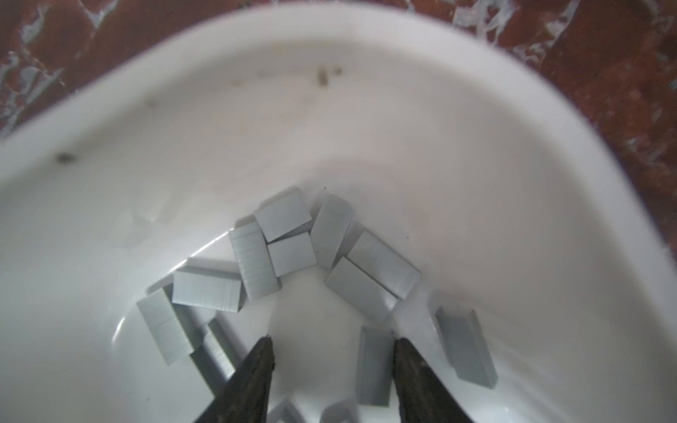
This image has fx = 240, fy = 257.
Q: What's the distance to the spot at pixel <232, 246> from the camera position? Don't use digits.
A: four inches
Q: Where along the depth axis is the spot at pixel <334, 361>, counting from the camera? Don't use digits.
A: four inches
Q: Based on this photo, what's the distance between the spot at pixel <334, 361> and the spot at pixel <126, 42>? Don't use digits.
A: six inches
Q: I want to know how far the spot at pixel <126, 42> is from the camera. Don't use digits.
A: four inches
Q: Taking depth into account, what's the distance between the spot at pixel <200, 391> and the spot at pixel <388, 214>? Don't use digits.
A: four inches
